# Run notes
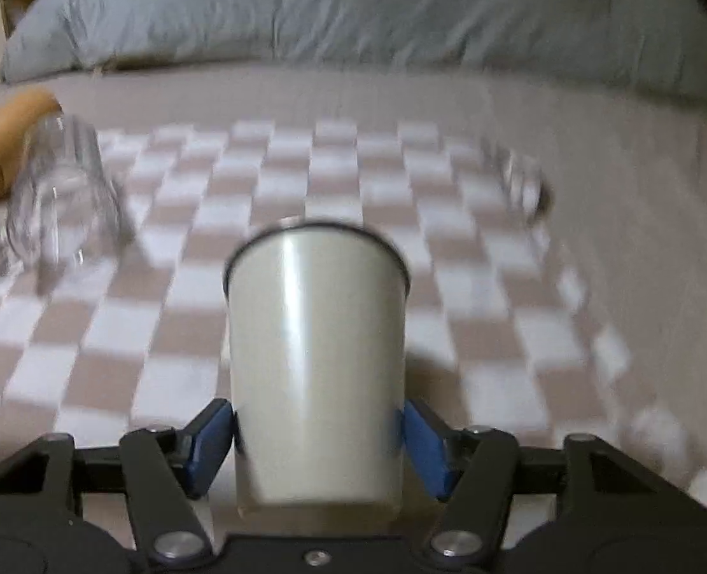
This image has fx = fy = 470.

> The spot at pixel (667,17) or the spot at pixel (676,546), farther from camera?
The spot at pixel (667,17)
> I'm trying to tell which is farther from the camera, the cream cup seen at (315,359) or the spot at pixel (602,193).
The spot at pixel (602,193)
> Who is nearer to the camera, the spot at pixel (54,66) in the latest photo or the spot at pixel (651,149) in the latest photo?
The spot at pixel (651,149) in the latest photo
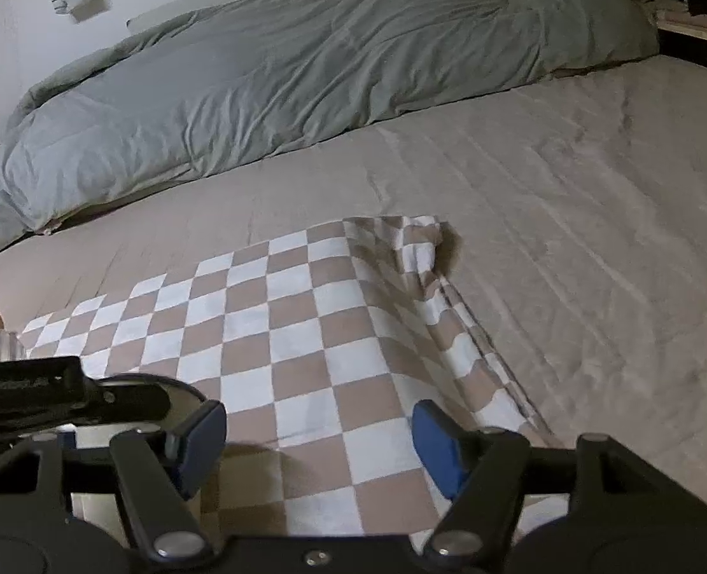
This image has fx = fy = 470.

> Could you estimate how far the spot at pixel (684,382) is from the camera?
0.303 metres
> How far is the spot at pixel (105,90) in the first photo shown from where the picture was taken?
0.780 metres
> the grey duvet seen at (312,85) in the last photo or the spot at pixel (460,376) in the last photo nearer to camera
The spot at pixel (460,376) in the last photo
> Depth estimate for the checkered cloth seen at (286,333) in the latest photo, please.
0.358 metres
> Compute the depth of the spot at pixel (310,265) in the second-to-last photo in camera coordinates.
0.135 metres
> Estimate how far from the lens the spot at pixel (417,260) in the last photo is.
0.502 metres
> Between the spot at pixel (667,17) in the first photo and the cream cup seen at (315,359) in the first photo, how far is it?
1.361 metres
